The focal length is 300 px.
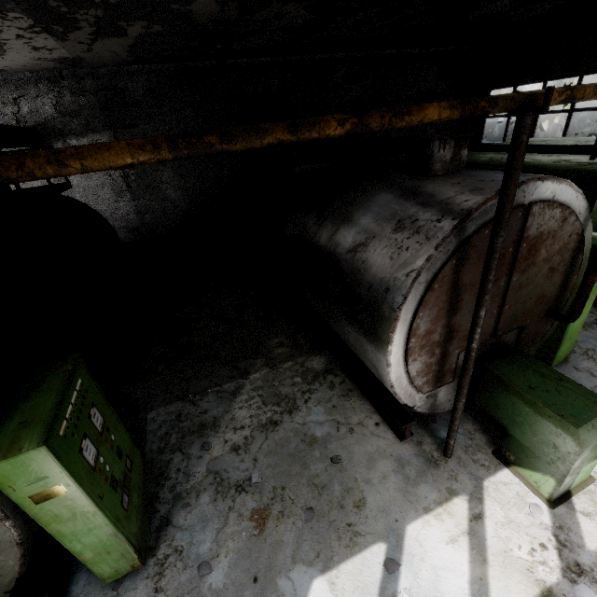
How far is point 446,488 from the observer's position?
4.12 m

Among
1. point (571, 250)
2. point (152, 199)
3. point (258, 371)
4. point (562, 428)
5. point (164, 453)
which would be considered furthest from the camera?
point (152, 199)

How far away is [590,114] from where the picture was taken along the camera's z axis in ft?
69.1

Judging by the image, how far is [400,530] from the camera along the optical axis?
3766mm

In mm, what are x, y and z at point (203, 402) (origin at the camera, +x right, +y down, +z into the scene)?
(-1882, 2067, 5934)

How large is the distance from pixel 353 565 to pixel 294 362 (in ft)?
12.0

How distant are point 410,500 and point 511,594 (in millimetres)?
1211

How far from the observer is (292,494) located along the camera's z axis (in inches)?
168

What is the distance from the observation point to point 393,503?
4.04 metres

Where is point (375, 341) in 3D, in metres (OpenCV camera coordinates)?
(1.01, 0.57, 3.90)

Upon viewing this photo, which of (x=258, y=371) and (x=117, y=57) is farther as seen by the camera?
(x=117, y=57)

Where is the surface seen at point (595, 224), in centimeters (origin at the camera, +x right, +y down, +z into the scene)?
(686, -171, 689)

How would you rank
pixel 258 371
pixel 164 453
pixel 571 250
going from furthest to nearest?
pixel 258 371 > pixel 164 453 > pixel 571 250

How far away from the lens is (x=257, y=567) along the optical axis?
360cm

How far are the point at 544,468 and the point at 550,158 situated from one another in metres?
8.35

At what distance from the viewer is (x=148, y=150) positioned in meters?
1.56

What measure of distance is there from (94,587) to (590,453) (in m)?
6.13

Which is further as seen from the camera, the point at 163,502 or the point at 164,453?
the point at 164,453

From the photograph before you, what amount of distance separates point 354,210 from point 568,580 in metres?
5.09

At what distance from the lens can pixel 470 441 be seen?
4652 millimetres

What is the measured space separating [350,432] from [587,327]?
5.93 metres

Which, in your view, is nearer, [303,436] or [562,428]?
[562,428]

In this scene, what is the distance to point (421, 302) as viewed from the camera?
3471mm
